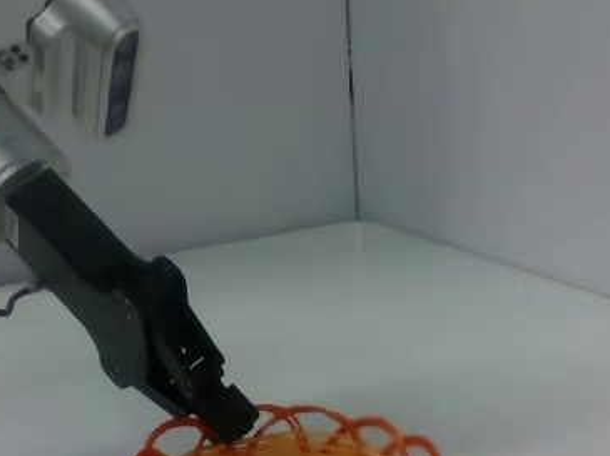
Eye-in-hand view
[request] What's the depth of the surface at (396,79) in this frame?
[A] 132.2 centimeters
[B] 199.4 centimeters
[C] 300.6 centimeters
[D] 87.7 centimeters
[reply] [D]
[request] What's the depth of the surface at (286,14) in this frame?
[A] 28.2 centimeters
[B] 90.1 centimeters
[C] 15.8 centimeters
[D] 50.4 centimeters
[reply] [B]
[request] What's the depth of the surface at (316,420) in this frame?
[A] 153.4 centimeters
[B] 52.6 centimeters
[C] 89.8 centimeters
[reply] [B]
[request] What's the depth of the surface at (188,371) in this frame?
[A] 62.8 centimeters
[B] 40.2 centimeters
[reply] [B]
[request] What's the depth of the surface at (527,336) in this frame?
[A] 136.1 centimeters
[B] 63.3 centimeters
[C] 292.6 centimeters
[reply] [B]
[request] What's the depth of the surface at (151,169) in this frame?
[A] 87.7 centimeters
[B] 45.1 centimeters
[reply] [A]
